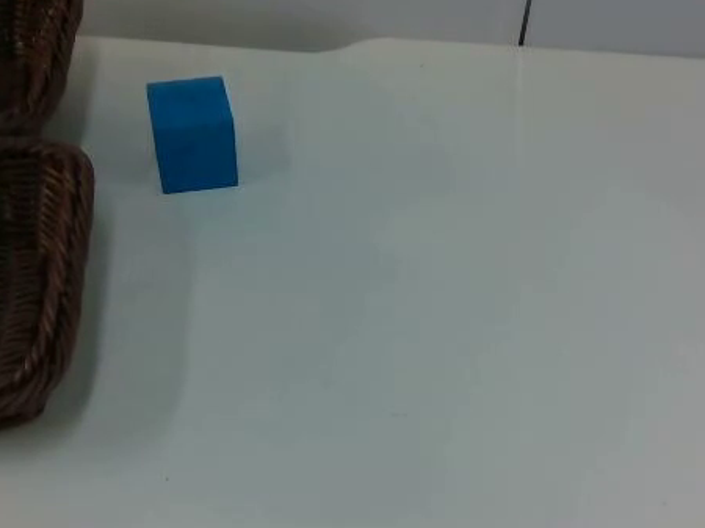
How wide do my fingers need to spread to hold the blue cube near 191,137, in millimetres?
Roughly 48 millimetres.
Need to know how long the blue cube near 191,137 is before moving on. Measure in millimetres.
Around 68 millimetres, longest side.
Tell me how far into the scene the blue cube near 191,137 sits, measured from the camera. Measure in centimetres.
It's 58.0 centimetres away.
